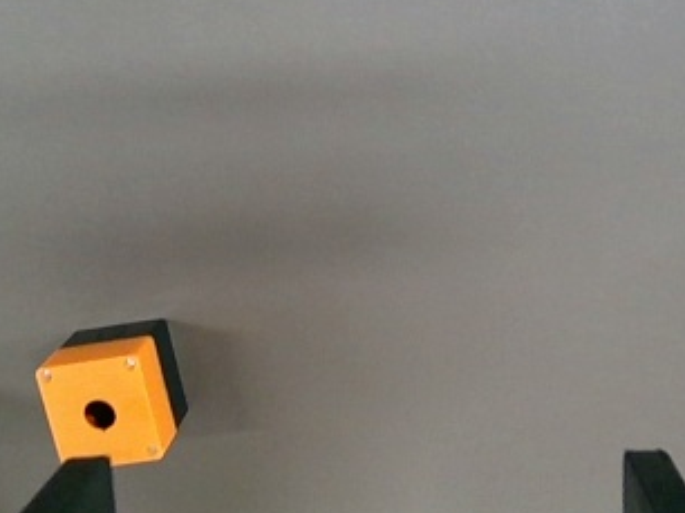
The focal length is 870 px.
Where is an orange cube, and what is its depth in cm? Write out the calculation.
Position in the image: (110, 397)
Edge pixels: (46, 411), (183, 384)
Apparent size = sqrt((183 - 46)^2 + (411 - 384)^2) = 140 px
True size ≈ 9.2 cm
Distance from the camera = focal length * true size / apparent size = 870 * 9.2 / 140 = 57.2 cm
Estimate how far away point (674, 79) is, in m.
0.588
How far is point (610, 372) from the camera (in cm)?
63.6
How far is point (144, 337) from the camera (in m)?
0.609
